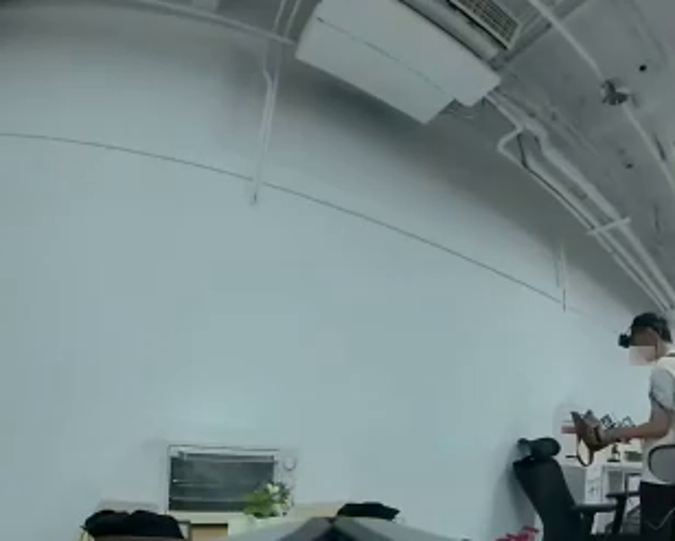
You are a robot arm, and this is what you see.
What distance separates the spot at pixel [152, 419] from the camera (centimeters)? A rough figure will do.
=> 97 centimeters
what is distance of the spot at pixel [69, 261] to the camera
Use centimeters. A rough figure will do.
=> 103 centimeters
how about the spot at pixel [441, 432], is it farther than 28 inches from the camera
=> yes
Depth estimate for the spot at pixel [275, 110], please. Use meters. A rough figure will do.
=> 1.74 meters
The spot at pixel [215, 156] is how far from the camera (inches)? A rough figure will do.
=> 58 inches
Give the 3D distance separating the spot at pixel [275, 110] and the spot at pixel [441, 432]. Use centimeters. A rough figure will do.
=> 188 centimeters
